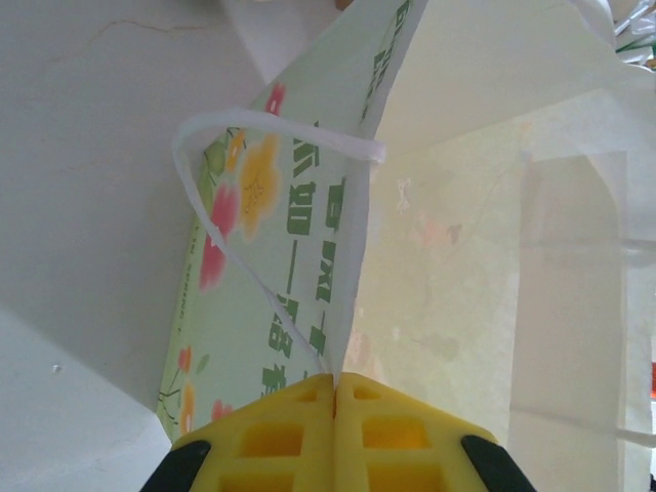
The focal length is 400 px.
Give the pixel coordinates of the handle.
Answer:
(256,124)

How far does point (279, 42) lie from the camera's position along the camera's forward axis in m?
0.363

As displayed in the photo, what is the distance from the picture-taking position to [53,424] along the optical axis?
26.6cm

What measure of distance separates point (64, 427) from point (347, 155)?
0.942 ft

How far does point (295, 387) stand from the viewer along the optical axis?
0.272 ft

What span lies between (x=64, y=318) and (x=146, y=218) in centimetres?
8.7

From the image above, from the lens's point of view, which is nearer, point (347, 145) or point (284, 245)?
point (347, 145)

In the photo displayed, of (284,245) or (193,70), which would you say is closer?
(284,245)

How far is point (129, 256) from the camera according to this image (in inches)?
11.55

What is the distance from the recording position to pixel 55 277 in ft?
0.882

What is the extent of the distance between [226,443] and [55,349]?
267 mm

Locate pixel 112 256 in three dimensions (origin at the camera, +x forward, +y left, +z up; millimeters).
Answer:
(287, 155, -8)

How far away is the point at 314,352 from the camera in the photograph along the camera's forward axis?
0.347 feet

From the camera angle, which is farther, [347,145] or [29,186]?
[29,186]

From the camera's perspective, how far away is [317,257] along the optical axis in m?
0.113

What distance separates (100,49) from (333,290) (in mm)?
291

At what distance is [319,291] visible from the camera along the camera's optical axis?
10.8cm

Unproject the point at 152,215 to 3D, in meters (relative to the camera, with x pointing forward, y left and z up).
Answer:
(0.302, 0.133, 0.022)
